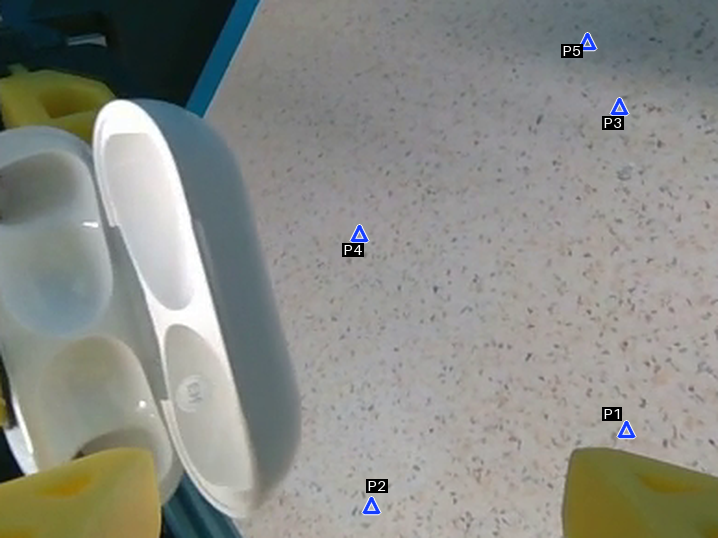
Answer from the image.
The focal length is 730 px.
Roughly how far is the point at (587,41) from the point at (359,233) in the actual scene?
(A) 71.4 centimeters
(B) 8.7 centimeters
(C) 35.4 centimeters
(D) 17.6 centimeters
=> D
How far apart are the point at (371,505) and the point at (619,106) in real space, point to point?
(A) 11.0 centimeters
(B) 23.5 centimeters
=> B
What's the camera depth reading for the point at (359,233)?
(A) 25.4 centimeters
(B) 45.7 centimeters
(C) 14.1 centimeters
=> B
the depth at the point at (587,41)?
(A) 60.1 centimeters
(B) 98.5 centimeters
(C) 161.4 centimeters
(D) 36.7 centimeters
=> D
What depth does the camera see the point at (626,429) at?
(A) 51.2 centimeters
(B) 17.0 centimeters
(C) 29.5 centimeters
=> C
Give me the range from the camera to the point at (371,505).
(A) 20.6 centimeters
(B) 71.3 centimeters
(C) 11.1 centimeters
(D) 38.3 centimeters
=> D
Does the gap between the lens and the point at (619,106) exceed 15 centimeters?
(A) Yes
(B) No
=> A
